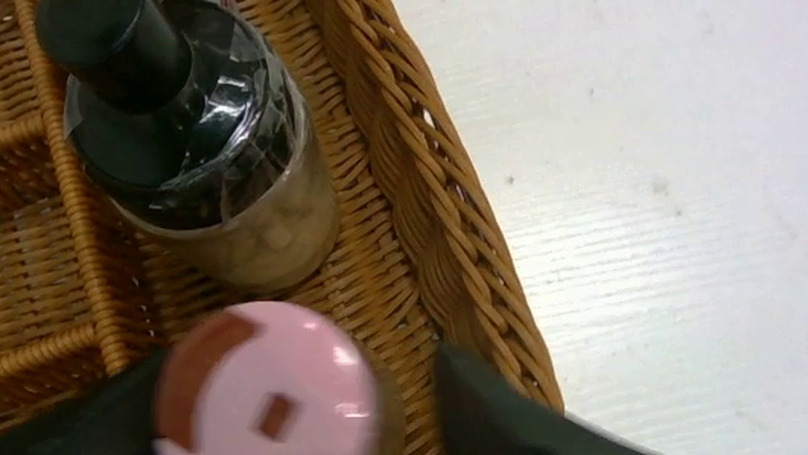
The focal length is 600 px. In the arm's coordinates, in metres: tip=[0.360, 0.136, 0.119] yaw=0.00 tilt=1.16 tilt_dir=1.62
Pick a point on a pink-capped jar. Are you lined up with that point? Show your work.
Pink-capped jar: at (282, 428)
Where the gripper would land, going straight down: (303, 359)
Offset right in the picture ≈ 0.001 m
Offset up in the picture ≈ -0.018 m
Picture right, in the arm's axes = (cos(yaw), sin(yaw)) = (cos(0.00), sin(0.00)) = (1.000, 0.000)
Picture up, in the arm's axes = (-sin(yaw), cos(yaw)) = (0.000, 1.000)
Move = offset right × picture right + offset up × picture up = 0.001 × (1.000, 0.000) + (-0.018) × (0.000, 1.000) = (0.001, -0.018) m
New position = tip + move = (0.360, 0.136) + (0.001, -0.018) = (0.361, 0.118) m
Distance to move = √(0.001² + (-0.018)²) = 0.018 m
Lined up (within 0.02 m)? 0.018 < 0.02, so yes
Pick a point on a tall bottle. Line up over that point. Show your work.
Tall bottle: at (187, 117)
Where the gripper would land, going straight down: (303, 359)
Offset right in the picture ≈ -0.022 m
Offset up in the picture ≈ 0.052 m
Picture right, in the arm's axes = (cos(yaw), sin(yaw)) = (cos(0.00), sin(0.00)) = (1.000, 0.000)
Picture up, in the arm's axes = (-sin(yaw), cos(yaw)) = (0.000, 1.000)
Move = offset right × picture right + offset up × picture up = -0.022 × (1.000, 0.000) + 0.052 × (0.000, 1.000) = (-0.022, 0.052) m
New position = tip + move = (0.360, 0.136) + (-0.022, 0.052) = (0.338, 0.188) m
Distance to move = √((-0.022)² + 0.052²) = 0.056 m
Already lined up (within 0.02 m)? 0.056 ≥ 0.02, so no
